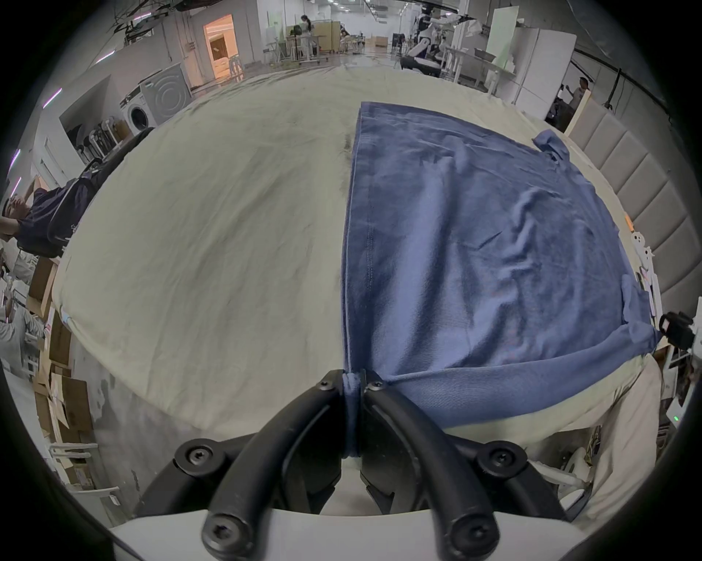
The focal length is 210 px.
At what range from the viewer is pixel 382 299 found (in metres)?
0.153

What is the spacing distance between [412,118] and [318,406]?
15.38 inches

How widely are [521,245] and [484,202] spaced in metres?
0.063

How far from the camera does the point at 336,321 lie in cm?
15.1

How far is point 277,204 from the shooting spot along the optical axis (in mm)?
188

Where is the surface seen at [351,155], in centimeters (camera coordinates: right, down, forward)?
(0.0, -15.0, 21.9)

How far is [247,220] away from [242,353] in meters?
0.122

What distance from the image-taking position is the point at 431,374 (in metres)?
0.122

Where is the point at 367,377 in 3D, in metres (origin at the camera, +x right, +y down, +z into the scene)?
(0.008, 0.047, 0.095)

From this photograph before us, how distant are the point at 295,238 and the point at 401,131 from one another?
0.228m

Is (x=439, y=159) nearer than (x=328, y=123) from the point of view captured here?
Yes

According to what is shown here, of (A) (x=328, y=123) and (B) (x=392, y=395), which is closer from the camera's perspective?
(B) (x=392, y=395)

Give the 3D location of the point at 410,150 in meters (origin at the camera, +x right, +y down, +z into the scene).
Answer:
(0.072, -0.160, 0.215)

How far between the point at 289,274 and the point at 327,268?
30 millimetres

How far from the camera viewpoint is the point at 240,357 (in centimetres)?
14.0

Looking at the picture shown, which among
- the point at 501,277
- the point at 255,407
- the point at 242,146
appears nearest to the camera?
the point at 255,407

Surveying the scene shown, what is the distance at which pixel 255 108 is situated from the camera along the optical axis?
0.319 meters

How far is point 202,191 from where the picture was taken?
0.664 ft

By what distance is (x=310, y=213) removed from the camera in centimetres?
18.3

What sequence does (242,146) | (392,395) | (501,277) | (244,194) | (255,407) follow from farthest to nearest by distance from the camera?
1. (242,146)
2. (244,194)
3. (501,277)
4. (255,407)
5. (392,395)

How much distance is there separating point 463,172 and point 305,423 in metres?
0.275

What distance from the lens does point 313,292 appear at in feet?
0.519

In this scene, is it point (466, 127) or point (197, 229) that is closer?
point (197, 229)
